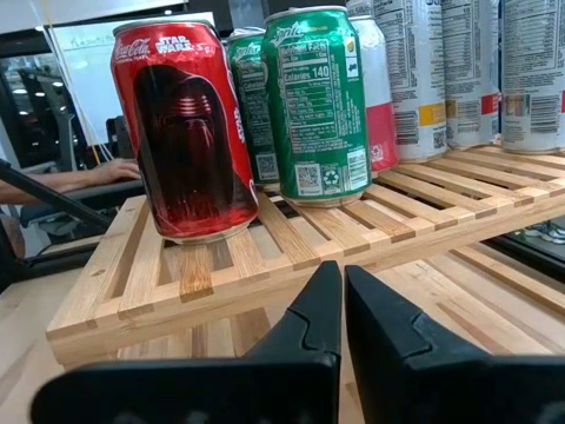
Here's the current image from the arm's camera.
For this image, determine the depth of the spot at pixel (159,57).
19.6 cm

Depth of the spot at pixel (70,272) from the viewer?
71.3 cm

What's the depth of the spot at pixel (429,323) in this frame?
6.7 cm

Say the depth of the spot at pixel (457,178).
27.1 cm

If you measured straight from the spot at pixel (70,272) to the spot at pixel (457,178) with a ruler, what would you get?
68.6 cm

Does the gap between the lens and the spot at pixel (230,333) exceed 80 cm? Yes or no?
no

